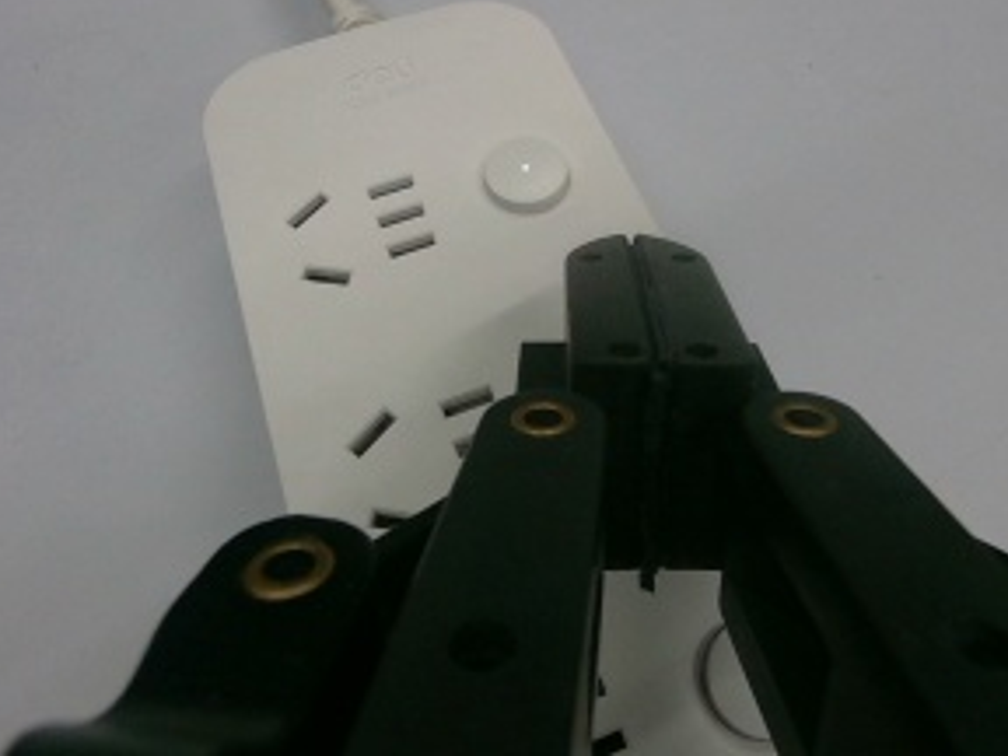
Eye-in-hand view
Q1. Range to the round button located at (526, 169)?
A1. 0.128 metres

